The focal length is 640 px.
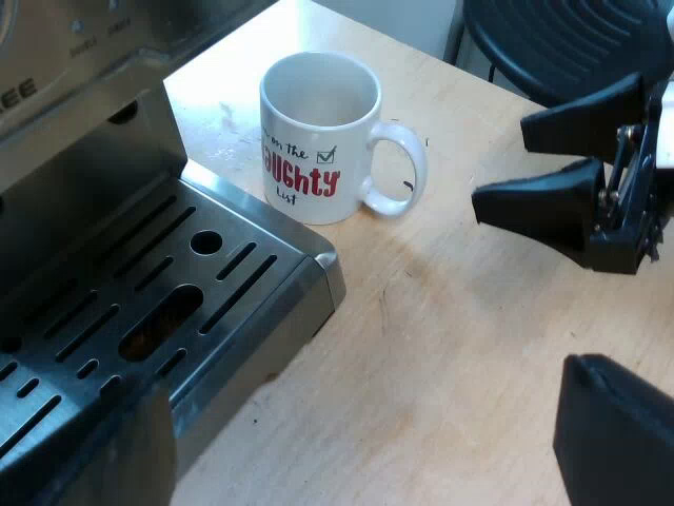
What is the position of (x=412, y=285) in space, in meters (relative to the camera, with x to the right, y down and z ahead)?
(0.047, 0.011, 0.447)

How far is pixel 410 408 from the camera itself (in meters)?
0.390

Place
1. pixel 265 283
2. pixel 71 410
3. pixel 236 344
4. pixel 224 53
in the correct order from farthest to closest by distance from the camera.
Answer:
pixel 224 53 > pixel 265 283 > pixel 236 344 > pixel 71 410

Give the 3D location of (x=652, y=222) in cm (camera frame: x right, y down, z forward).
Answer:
(14.7, -2.2, 30.8)

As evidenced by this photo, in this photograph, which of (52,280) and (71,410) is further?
(52,280)

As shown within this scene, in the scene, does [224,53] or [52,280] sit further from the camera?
[224,53]

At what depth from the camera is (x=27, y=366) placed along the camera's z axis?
0.325 metres

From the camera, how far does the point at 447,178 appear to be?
20.25 inches

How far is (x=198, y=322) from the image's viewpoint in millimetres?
348

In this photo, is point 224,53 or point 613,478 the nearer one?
point 613,478

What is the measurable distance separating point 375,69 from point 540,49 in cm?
46.0

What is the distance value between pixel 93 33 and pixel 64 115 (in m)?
0.023

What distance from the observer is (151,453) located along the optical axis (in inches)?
4.17

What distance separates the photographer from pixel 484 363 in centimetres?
41.5

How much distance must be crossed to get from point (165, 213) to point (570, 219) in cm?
23.4

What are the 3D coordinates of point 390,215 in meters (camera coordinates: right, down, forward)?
(0.034, -0.040, 0.480)

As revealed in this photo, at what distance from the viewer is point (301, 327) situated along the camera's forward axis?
0.384 meters

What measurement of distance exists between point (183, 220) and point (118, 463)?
316 mm

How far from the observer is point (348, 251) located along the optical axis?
46.0 cm

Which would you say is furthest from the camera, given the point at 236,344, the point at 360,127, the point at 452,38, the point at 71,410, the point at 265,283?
the point at 452,38

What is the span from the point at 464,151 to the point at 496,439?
252mm

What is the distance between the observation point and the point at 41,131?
0.567 ft

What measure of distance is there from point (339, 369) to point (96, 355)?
0.144 meters
